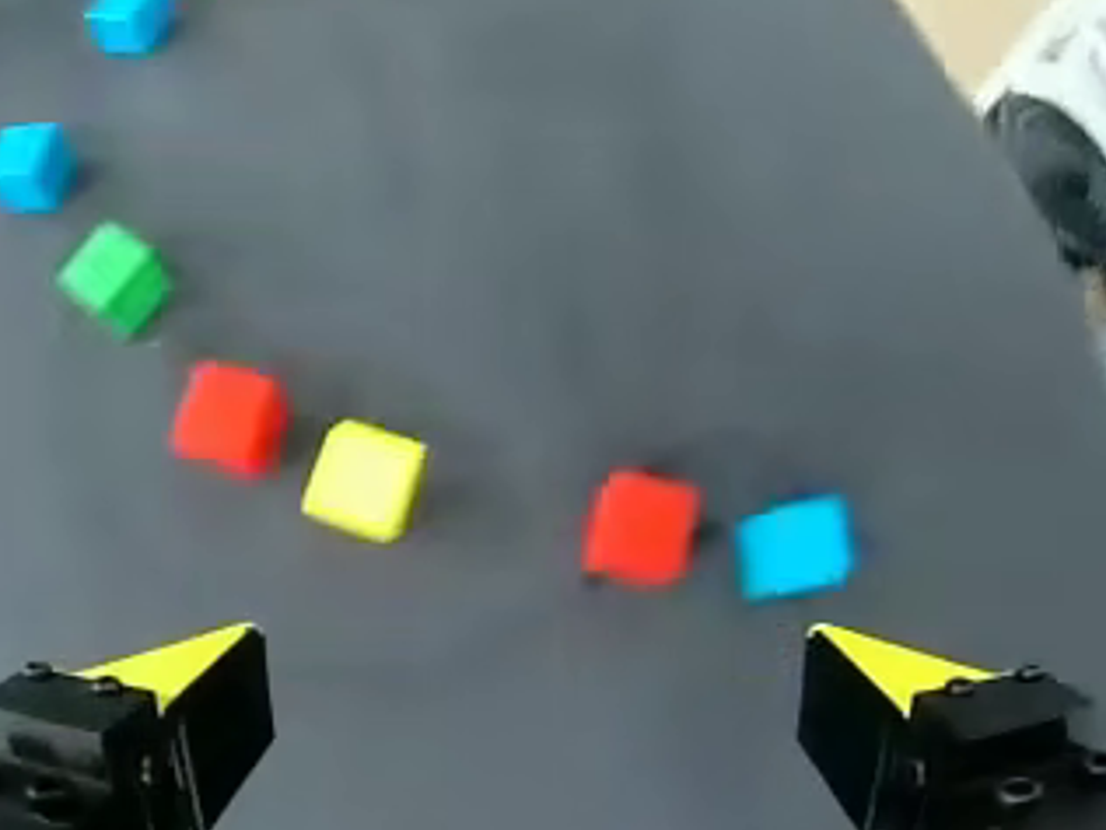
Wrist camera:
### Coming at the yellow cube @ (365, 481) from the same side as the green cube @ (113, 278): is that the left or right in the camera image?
left

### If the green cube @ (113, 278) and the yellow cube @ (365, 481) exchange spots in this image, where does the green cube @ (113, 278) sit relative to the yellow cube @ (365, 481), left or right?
right

